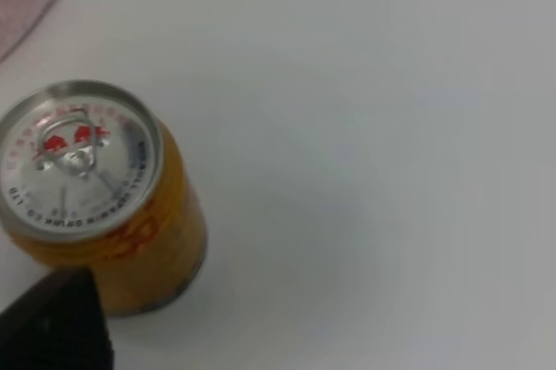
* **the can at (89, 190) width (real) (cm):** 6
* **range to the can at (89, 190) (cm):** 23
